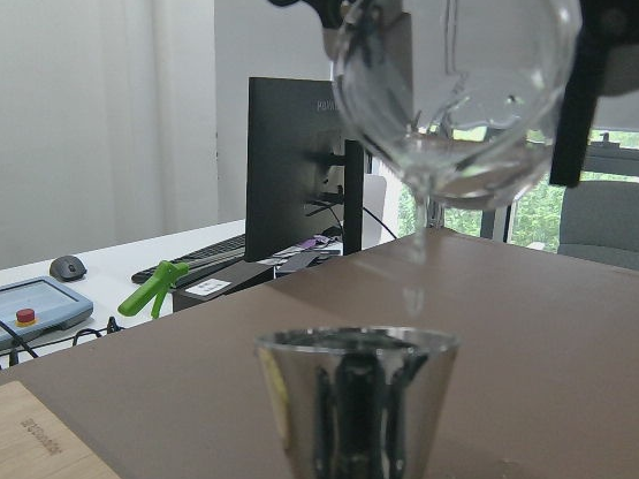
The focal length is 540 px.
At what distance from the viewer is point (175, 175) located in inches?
101.62

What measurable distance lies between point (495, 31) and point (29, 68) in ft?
8.750

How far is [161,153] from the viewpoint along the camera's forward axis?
2.609m

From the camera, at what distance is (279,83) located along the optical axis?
0.925 metres

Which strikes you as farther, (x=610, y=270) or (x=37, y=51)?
(x=37, y=51)

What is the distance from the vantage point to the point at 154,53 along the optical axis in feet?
8.170

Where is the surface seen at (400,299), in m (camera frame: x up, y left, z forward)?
(-0.100, -0.133, 0.884)

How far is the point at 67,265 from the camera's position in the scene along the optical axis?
1.215 meters

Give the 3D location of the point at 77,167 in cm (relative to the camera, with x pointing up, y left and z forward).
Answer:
(35.4, 119.1, 262.3)

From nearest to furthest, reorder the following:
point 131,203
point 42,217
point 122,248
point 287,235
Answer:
point 287,235
point 122,248
point 42,217
point 131,203

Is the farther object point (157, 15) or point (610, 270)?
point (157, 15)

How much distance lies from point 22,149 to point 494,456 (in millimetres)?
2512

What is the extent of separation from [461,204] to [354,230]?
0.918 metres

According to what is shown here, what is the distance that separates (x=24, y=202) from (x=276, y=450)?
239.6 centimetres

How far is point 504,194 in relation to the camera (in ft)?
0.693

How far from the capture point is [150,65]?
248.6cm

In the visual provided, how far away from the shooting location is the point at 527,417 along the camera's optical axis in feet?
1.876

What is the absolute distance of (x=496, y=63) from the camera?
0.619 feet

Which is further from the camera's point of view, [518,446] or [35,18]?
[35,18]

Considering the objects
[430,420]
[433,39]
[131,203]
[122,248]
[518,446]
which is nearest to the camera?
[430,420]

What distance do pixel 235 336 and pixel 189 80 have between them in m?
1.920

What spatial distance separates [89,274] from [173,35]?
1.535 m

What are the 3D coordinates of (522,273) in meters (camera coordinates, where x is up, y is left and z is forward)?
(-0.065, -0.389, 1.035)
